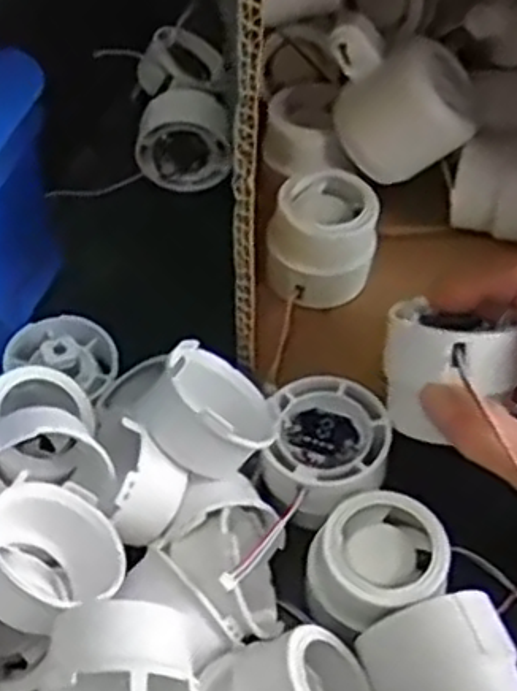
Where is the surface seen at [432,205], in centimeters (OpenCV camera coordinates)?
(9.1, -7.4, 50.5)

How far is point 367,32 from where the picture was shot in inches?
17.90

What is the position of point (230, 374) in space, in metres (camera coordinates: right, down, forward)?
(-0.012, 0.013, 0.388)

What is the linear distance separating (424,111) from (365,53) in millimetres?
42

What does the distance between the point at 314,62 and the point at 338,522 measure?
0.264m

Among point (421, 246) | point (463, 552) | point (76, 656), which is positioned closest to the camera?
point (76, 656)

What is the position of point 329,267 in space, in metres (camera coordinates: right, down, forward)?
(0.033, -0.037, 0.447)

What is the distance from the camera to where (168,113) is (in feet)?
1.643

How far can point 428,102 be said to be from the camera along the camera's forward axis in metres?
0.444

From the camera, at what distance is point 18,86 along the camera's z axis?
394 mm

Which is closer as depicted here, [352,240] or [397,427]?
[397,427]

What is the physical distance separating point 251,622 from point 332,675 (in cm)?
3.6

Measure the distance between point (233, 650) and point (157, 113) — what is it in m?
0.295

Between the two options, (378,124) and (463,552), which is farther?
(378,124)

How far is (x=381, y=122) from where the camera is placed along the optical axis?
0.455 meters

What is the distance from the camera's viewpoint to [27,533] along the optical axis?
0.343 meters

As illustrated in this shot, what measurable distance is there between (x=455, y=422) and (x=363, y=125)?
0.591ft

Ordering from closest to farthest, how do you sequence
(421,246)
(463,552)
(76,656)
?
(76,656)
(463,552)
(421,246)

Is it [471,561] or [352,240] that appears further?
[352,240]

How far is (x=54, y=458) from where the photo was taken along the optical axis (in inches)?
14.28

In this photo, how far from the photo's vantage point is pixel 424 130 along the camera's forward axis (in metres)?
0.454

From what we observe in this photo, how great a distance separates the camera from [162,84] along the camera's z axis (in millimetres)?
537
